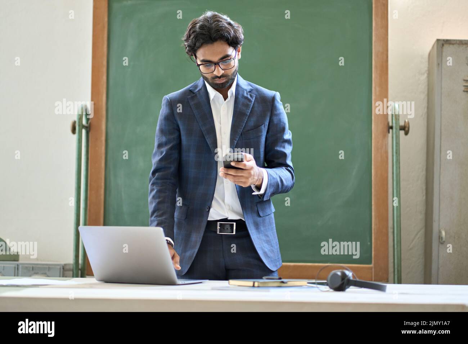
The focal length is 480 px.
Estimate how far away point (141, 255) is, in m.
1.256
